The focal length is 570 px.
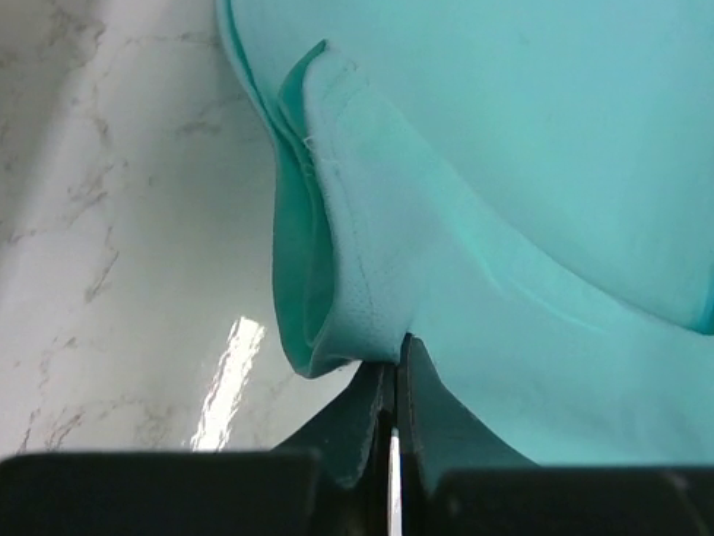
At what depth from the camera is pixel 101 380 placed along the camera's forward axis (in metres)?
0.223

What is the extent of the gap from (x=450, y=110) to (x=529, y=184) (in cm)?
6.3

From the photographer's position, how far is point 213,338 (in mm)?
240

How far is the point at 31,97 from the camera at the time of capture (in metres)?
0.204

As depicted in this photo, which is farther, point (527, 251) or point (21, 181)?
point (527, 251)

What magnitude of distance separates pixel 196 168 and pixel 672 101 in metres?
0.293

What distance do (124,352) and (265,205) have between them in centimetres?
8.0

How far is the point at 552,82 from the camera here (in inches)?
11.95

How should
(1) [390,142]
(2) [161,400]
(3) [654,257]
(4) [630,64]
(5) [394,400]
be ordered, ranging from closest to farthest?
(5) [394,400] < (2) [161,400] < (1) [390,142] < (4) [630,64] < (3) [654,257]

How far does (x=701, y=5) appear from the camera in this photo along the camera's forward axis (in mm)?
344

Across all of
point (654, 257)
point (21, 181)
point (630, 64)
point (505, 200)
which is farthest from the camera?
point (654, 257)

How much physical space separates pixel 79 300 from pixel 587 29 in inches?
11.28

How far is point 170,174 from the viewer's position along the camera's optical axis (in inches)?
8.89

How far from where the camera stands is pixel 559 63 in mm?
304

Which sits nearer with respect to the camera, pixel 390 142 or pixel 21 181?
pixel 21 181

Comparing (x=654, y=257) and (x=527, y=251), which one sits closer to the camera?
(x=527, y=251)

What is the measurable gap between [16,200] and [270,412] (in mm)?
127

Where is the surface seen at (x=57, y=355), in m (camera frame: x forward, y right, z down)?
(0.216, -0.109, 0.032)

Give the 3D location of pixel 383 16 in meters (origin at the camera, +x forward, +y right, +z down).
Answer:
(0.257, 0.012, -0.112)

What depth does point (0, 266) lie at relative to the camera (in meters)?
0.205

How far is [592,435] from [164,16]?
31.1cm

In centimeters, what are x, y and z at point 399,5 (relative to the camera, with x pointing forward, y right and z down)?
(25.9, 1.9, -11.9)

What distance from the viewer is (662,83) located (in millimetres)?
340
